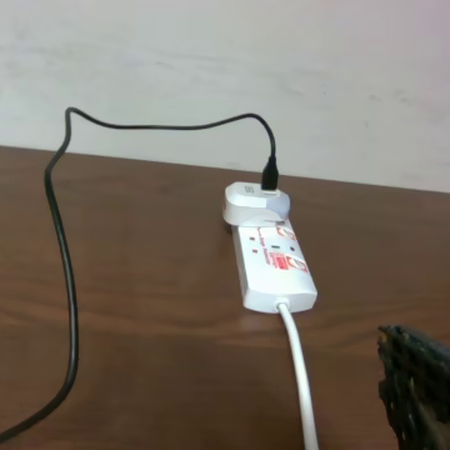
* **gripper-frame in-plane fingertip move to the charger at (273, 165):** right by 10.4 cm / down by 5.2 cm
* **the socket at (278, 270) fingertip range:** 28.8 cm
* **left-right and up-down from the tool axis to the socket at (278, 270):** right by 9.3 cm / down by 12.0 cm
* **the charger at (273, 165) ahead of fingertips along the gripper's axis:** 34.5 cm
